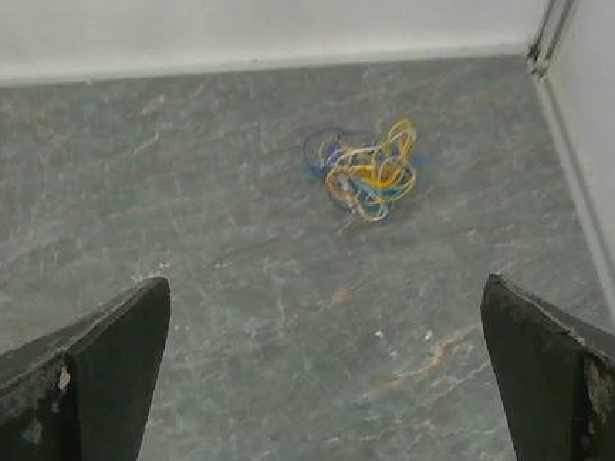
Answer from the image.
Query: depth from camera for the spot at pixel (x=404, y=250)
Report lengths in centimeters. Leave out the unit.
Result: 58.9
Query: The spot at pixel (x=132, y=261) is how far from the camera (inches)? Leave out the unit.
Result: 23.8
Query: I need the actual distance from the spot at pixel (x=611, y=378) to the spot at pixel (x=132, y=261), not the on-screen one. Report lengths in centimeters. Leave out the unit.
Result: 57.3
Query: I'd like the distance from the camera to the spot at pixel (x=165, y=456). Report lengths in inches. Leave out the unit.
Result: 19.8
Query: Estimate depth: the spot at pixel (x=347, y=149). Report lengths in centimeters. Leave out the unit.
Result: 65.0
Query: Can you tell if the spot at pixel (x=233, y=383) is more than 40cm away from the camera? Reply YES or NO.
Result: YES.
